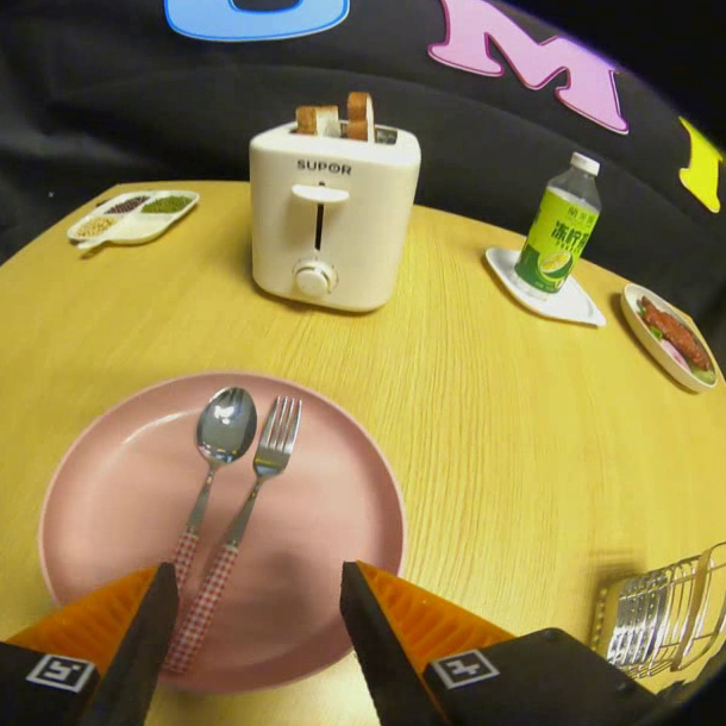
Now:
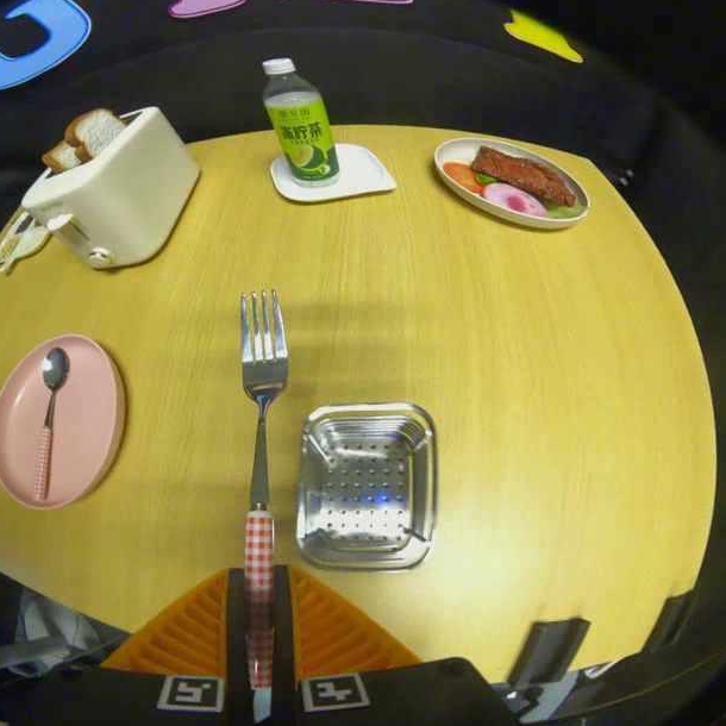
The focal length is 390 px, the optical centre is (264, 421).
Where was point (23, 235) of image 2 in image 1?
[122, 217]
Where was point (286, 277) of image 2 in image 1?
[543, 400]
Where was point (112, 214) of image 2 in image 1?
[389, 225]
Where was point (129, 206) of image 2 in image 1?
[400, 227]
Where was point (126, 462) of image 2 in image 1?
hidden
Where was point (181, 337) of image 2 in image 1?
[440, 439]
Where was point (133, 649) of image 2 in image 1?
on the gripper
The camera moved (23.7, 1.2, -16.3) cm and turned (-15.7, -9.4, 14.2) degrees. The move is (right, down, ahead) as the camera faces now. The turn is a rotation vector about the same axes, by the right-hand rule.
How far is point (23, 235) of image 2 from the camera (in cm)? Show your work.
Same point in image 1: (122, 217)
Lens distortion: too large to triangulate
Depth ~ 55.6 cm
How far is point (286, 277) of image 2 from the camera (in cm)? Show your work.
Same point in image 1: (543, 400)
Lens distortion: too large to triangulate
Depth ~ 36.7 cm
